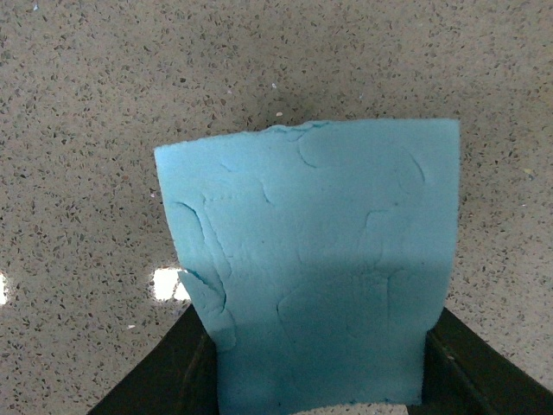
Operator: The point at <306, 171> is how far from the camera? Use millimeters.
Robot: 66 millimeters.
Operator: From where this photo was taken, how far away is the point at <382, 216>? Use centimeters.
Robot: 6.7 centimeters.
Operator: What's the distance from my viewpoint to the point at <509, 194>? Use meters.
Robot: 0.198 meters.
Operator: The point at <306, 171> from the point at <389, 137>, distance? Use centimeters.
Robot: 1.7 centimeters.
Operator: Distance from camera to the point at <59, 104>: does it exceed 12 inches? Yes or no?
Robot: No.
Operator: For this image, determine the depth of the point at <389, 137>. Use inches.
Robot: 2.6 inches.
